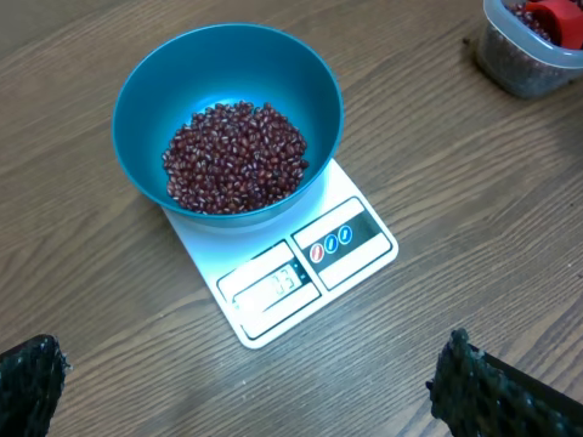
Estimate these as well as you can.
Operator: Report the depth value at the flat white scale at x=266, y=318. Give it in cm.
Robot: 31.2 cm
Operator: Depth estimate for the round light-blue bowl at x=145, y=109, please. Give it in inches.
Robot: 12.2 in
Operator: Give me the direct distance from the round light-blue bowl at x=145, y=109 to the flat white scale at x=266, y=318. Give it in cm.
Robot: 19.5 cm
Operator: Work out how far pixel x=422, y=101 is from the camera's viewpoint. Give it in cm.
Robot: 41.3 cm
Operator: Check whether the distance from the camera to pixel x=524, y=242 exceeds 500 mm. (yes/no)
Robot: no
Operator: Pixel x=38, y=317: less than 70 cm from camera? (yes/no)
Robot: yes
